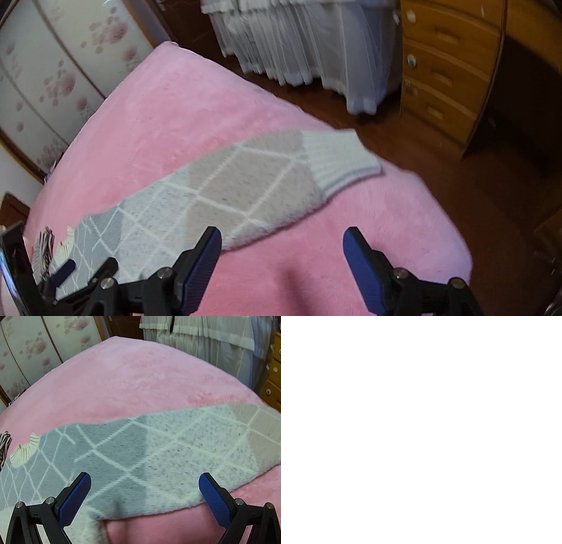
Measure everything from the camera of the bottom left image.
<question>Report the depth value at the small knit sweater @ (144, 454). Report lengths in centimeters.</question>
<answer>17.1 cm</answer>
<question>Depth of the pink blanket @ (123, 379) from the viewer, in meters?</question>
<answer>0.325 m</answer>
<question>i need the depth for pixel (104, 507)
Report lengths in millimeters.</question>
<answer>135 mm</answer>
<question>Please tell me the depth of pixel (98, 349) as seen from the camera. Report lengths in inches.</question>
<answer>31.2 in</answer>
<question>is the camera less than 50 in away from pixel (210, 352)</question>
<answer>Yes</answer>
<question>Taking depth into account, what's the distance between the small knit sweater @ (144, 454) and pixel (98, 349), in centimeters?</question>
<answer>94.2 cm</answer>
